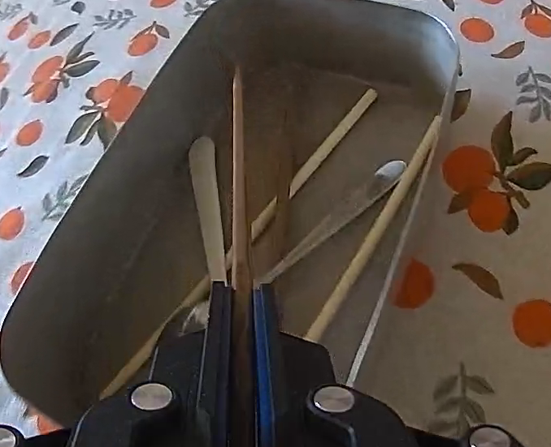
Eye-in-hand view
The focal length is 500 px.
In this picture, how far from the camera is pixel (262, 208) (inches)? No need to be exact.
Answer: 9
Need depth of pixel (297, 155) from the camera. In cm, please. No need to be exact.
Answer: 24
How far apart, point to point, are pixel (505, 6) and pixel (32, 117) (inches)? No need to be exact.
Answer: 12
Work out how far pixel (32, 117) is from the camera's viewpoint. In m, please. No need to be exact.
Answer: 0.30
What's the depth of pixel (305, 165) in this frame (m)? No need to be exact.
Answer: 0.23
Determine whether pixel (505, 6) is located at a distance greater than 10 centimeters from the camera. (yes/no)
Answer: yes
